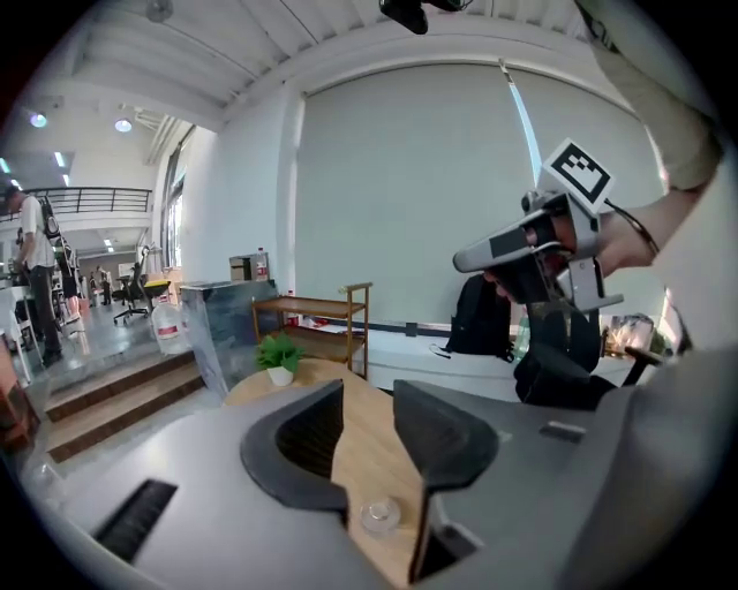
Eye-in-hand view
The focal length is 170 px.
I want to know how far the surface at <409, 252> is from the surface at <359, 175>. [mm] Return JSON.
=> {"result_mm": 662}
How far is the surface at <359, 175> from me, looking through this camera (mm)? Return JSON.
=> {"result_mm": 1090}
Estimate depth: the surface at <439, 243>. [mm] Return JSON.
=> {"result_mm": 1026}
Find the distance between the surface at <434, 337> and the surface at <266, 255>. [mm] Return JSON.
=> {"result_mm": 1389}
How far off is the surface at <330, 176> from whoever took this picture (mm)? Return JSON.
=> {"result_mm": 1152}
